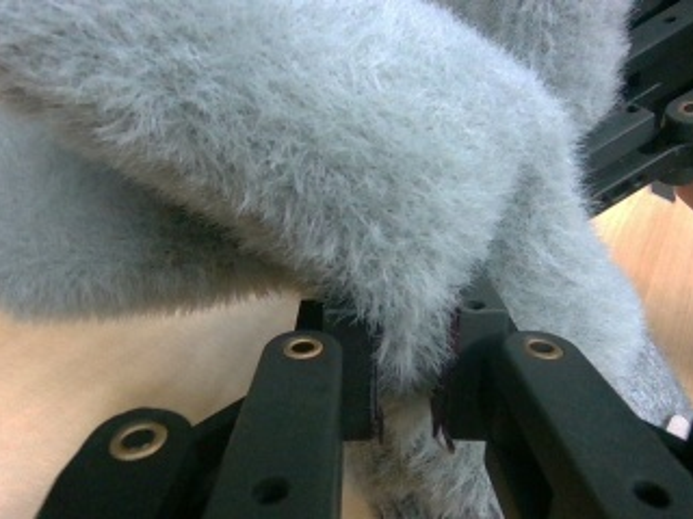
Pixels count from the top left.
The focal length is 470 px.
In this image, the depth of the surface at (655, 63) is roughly 13.8 centimetres.
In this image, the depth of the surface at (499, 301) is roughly 8.5 centimetres.
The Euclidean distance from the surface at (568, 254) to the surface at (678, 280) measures 29.0 centimetres.
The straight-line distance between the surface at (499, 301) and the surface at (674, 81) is 11.3 centimetres.
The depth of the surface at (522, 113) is 10.3 centimetres.
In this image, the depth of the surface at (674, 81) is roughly 14.3 centimetres.
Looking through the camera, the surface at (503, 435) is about 7.2 centimetres away.
